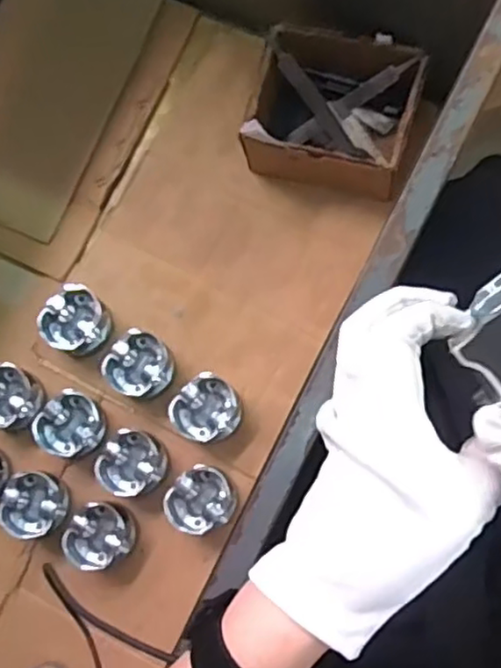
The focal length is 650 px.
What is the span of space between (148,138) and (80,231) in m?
0.159

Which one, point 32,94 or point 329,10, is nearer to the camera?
point 329,10

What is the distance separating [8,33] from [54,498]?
2.131 feet

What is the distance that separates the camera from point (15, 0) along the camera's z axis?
0.981 m

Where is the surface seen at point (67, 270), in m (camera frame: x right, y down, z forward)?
(-0.253, -0.083, 0.925)

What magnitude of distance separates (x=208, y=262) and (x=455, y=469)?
0.666 m

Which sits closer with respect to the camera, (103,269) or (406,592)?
(406,592)

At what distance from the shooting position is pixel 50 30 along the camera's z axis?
975mm

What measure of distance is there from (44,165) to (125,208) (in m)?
0.140

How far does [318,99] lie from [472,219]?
0.804ft

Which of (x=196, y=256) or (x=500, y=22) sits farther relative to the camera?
(x=196, y=256)

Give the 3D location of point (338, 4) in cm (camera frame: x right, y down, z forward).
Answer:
(10.5, -38.8, 84.8)

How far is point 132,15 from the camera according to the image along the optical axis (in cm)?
98.0

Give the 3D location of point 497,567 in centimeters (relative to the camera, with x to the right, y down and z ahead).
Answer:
(15.6, 14.7, 39.6)

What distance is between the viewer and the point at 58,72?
0.978 meters

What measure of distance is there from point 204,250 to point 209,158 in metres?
0.127

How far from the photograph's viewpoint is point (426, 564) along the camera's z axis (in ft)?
0.861

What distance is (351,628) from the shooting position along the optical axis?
0.251m

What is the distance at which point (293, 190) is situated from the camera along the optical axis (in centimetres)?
90.5

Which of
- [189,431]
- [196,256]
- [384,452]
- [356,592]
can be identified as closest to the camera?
[356,592]

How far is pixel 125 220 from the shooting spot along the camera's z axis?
0.932 meters

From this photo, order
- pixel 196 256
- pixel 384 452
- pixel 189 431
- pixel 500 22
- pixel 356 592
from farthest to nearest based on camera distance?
pixel 196 256 > pixel 189 431 > pixel 500 22 > pixel 384 452 > pixel 356 592

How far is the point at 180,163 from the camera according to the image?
93.7cm
